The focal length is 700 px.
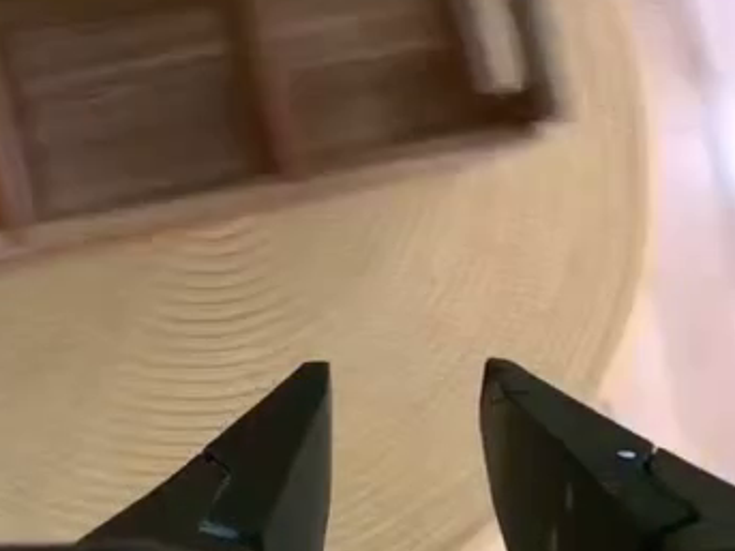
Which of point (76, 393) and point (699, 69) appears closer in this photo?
point (76, 393)

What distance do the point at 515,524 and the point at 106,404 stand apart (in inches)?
6.97

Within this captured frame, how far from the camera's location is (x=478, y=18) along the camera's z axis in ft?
0.837

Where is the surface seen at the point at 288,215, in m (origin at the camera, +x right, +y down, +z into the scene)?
(-0.028, -0.021, 0.251)

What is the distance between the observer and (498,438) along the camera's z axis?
0.096 metres

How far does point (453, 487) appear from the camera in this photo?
27.6 cm

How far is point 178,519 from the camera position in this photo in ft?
0.199

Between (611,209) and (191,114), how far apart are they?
17.7 centimetres

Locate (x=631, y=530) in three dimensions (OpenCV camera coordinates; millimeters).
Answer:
(23, 22, 61)

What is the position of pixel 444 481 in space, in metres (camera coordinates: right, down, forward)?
(0.030, 0.081, 0.274)

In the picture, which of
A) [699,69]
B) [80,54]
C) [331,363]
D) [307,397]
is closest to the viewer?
[307,397]

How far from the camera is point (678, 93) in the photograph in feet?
1.017

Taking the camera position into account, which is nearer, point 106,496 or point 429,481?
point 106,496

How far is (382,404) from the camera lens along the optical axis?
26.3 cm

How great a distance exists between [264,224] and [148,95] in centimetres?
5.8

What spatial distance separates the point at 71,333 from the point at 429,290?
0.128 meters

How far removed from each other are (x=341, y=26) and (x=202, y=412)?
14.4 cm

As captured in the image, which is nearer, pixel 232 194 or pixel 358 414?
pixel 232 194

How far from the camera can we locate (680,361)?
1.015 ft

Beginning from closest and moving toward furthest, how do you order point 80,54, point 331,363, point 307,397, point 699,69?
point 307,397 < point 80,54 < point 331,363 < point 699,69

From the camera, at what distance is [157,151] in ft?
0.758

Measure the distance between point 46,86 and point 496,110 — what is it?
0.502 ft

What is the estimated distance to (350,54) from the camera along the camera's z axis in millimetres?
250
